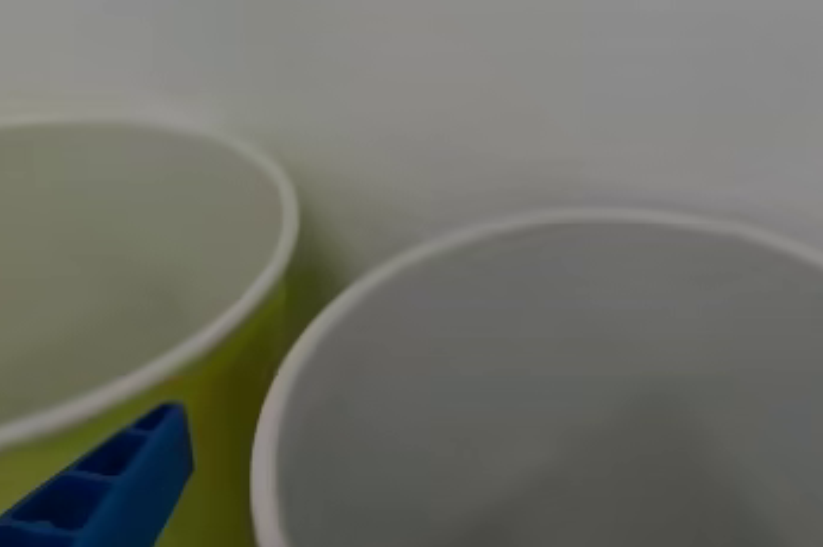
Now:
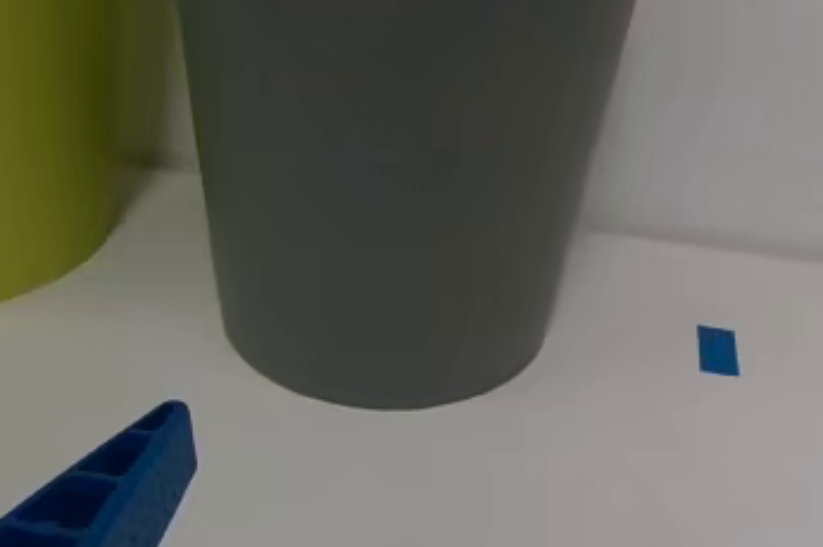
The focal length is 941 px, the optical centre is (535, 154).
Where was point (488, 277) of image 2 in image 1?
out of view
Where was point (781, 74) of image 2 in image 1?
out of view
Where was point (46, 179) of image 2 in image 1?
out of view
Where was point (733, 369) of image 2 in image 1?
out of view
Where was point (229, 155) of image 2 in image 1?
out of view
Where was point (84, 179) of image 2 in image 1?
out of view
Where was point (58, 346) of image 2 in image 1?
out of view
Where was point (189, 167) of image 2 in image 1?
hidden
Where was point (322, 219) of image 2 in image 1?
out of view
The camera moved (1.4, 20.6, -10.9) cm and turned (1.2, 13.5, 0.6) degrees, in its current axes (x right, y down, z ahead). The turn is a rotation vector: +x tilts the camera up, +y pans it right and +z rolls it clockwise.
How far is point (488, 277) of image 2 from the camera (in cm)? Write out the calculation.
Match in image 1: out of view, so can't triangulate
Estimated depth ≈ 37.2 cm
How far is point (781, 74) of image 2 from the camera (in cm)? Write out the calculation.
Match in image 1: out of view, so can't triangulate
Estimated depth ≈ 51.3 cm
